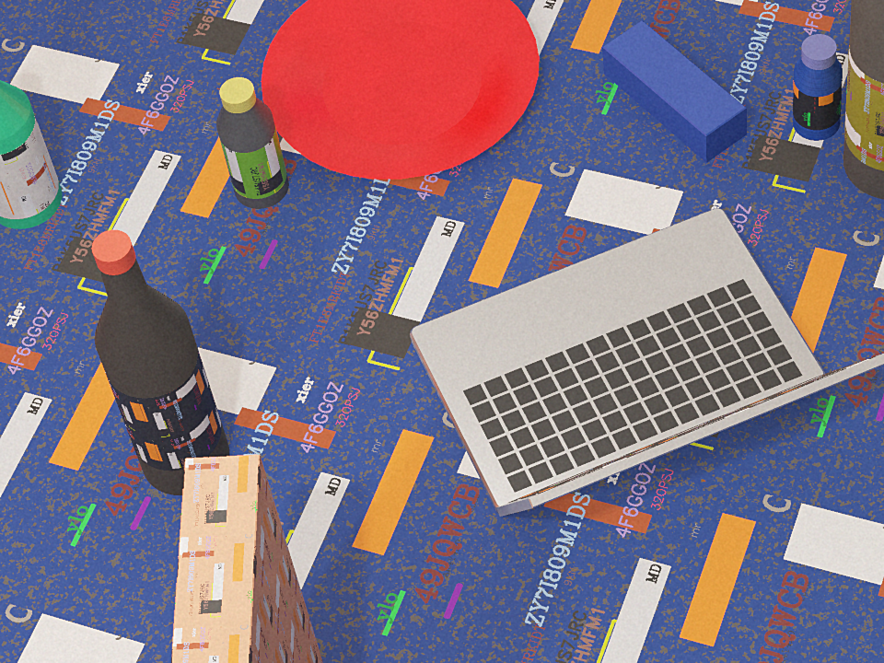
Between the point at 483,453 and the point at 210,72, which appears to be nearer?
the point at 483,453

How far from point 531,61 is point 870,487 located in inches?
21.05

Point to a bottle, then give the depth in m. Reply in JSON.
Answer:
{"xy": [817, 89], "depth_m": 2.176}

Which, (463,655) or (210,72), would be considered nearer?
(463,655)

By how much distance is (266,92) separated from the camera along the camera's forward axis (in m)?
2.303

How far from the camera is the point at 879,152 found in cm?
213.8

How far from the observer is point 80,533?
81.69 inches

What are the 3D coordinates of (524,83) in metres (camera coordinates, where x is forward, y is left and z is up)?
(2.282, -0.076, 0.228)

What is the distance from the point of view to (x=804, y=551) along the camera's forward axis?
1.997m

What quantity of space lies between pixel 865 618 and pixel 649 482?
8.33 inches

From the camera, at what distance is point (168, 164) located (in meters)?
2.294

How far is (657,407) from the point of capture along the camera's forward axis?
2073mm

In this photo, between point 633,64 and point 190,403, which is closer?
point 190,403

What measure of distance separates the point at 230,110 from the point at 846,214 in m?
0.548

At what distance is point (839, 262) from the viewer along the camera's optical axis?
215.5cm

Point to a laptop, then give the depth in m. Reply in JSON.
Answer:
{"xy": [618, 361], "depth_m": 2.105}

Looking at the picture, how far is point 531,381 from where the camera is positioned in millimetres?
2102

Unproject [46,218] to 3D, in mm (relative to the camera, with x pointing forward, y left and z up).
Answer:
(2269, 362, 103)

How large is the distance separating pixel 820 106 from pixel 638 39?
0.611ft
